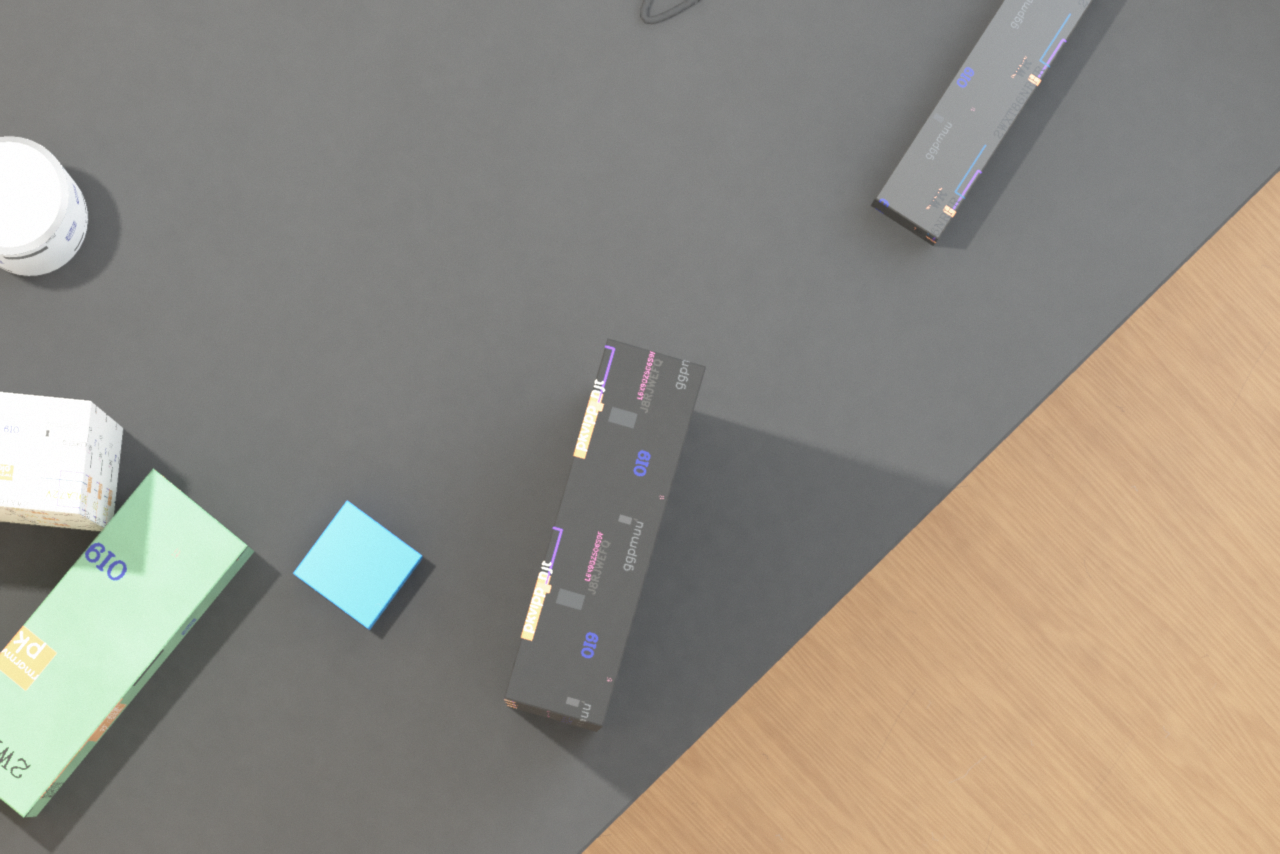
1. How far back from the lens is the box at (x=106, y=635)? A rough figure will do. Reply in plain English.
Somewhere near 2.7 m.
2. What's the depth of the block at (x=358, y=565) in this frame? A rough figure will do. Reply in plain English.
Maybe 2.8 m.
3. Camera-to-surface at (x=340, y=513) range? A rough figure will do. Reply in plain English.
2.8 m from the camera.
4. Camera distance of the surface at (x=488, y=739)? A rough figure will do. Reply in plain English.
2.8 m.
